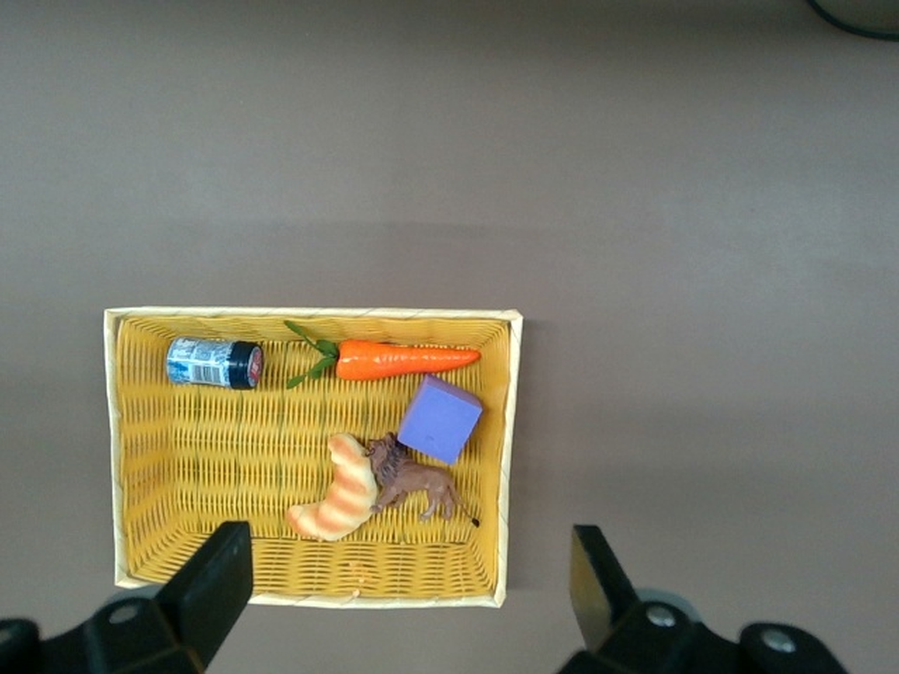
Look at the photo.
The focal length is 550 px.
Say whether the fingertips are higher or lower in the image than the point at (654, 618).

The fingertips are higher in the image.

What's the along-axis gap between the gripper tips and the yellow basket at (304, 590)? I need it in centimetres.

Roughly 35.1 cm ahead of the tips.

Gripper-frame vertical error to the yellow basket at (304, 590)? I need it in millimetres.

Shift 233 mm down.

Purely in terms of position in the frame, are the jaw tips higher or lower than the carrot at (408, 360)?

The jaw tips are lower in the frame.

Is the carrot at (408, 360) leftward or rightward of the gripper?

Hmm, left.

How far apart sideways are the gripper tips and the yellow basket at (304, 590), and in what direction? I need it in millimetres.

Probably 134 mm to the left.

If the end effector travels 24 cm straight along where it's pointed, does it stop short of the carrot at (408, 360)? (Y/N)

Y

